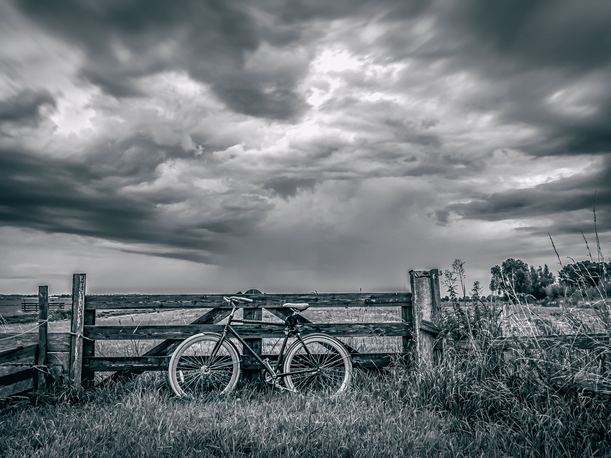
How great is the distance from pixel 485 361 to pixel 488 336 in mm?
347

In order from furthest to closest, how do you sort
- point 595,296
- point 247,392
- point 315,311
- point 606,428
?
point 315,311
point 247,392
point 595,296
point 606,428

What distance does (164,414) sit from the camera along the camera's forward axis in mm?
4153

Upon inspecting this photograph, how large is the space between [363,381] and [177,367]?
8.45ft

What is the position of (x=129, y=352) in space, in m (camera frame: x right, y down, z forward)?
(-3.64, 2.56, 8.34)

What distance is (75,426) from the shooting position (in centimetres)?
399

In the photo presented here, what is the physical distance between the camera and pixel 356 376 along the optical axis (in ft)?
18.5

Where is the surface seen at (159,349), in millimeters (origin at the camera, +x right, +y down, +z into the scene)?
(-2098, 1740, 5782)

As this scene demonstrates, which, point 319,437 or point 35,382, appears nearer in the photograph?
point 319,437

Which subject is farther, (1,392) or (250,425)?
(1,392)

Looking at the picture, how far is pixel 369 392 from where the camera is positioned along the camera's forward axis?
5106 mm

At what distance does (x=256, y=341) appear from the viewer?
229 inches

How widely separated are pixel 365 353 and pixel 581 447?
2.84m

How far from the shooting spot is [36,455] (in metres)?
3.36

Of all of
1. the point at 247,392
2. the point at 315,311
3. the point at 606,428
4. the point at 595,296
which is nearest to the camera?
the point at 606,428

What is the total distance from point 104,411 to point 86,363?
1.56 metres

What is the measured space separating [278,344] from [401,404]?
5.17 m

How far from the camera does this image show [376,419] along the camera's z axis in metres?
3.97

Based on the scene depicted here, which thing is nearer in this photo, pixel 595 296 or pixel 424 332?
pixel 595 296

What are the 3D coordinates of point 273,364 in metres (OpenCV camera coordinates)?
(-0.45, 1.96, 5.75)

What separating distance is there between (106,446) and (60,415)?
1351mm

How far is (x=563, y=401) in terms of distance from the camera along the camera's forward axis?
11.9ft

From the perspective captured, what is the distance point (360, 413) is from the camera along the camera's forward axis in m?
4.08
